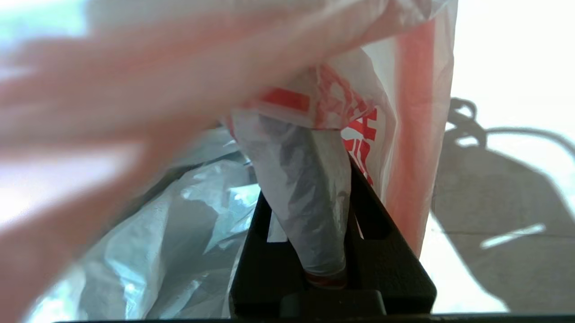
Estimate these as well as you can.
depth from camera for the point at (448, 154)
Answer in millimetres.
294 millimetres
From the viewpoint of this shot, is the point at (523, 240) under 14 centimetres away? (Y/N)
N
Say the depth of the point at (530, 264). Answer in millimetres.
285 millimetres
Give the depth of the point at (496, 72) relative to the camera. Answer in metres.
0.254 metres
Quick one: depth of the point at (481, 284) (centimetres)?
30.5 centimetres
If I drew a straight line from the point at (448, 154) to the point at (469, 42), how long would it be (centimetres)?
10.7 centimetres
